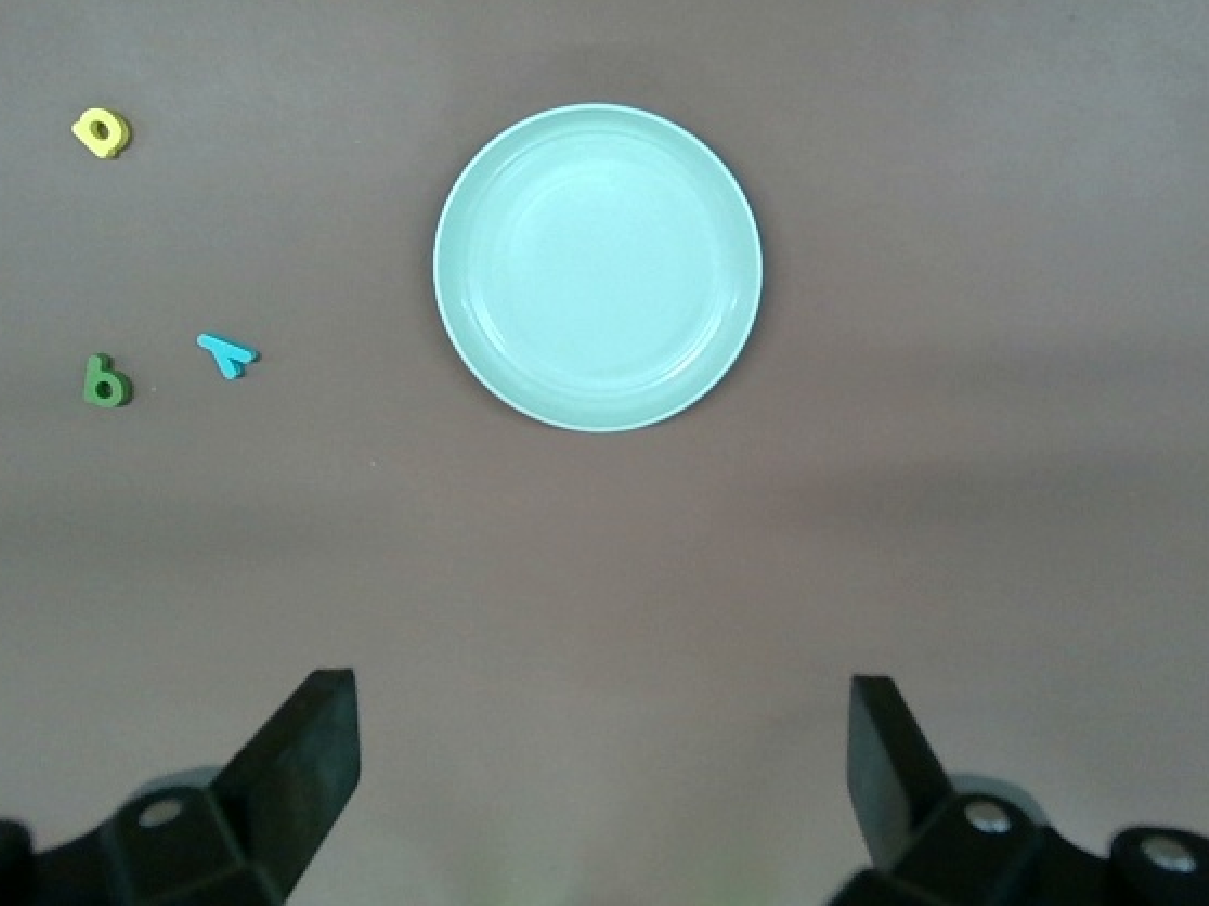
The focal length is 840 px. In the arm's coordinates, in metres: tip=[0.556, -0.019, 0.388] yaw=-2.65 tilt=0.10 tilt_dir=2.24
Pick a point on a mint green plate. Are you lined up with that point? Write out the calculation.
Mint green plate: at (596, 243)
Where the gripper would land: (633, 357)
Error right in the image ≈ -0.021 m
Error up in the image ≈ 0.073 m
Image right, in the arm's axes = (cos(yaw), sin(yaw)) = (cos(-2.65), sin(-2.65)) = (-0.882, -0.472)
Image up, in the arm's axes = (-sin(yaw), cos(yaw)) = (0.472, -0.882)
Move = error right · image right + error up · image up = -0.021 · (-0.882, -0.472) + 0.073 · (0.472, -0.882) = (0.053, -0.054) m
Goal = tip + move = (0.556, -0.019) + (0.053, -0.054) = (0.609, -0.073) m
Length of the move = √(0.053² + (-0.054)²) = 0.076 m
Lined up (within 0.02 m)? 0.076 ≥ 0.02, so no
